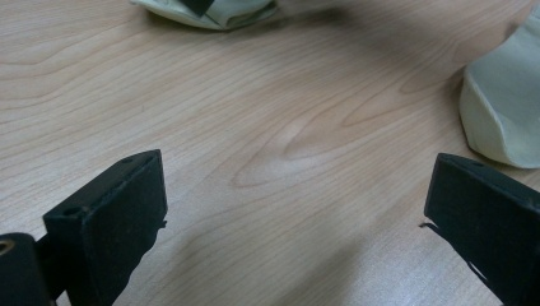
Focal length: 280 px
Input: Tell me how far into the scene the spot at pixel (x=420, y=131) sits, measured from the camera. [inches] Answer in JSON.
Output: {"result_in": 6.0}
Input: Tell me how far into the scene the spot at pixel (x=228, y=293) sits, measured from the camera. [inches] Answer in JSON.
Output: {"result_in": 4.0}
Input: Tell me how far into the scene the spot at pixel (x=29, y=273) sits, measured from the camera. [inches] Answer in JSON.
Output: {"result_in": 1.9}
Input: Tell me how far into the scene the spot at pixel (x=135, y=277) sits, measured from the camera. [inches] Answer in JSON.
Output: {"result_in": 4.0}
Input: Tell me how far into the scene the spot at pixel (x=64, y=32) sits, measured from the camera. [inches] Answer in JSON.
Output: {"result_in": 6.4}
